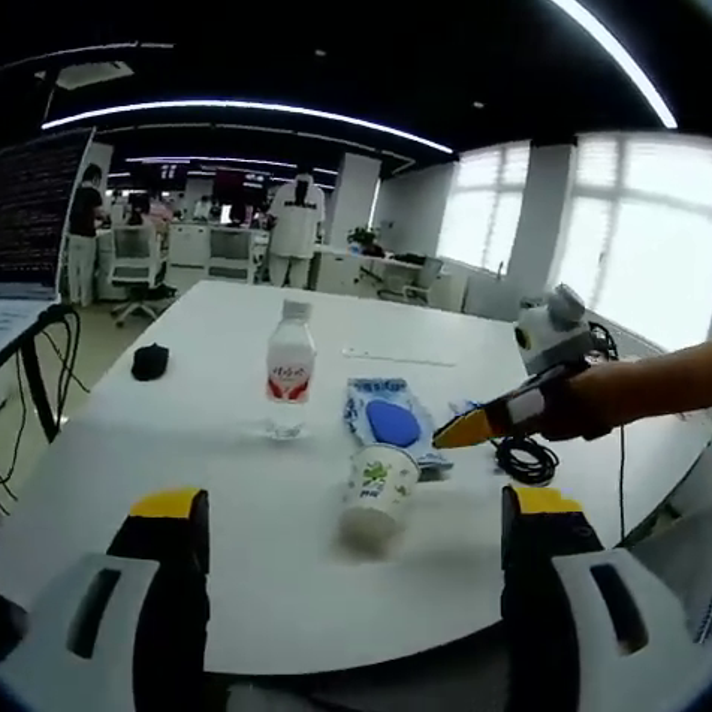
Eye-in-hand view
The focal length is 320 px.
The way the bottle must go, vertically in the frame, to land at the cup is down.
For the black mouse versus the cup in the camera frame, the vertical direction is up.
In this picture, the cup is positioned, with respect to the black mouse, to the right.
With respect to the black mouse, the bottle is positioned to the right in the frame.
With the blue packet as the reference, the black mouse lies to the left in the picture.
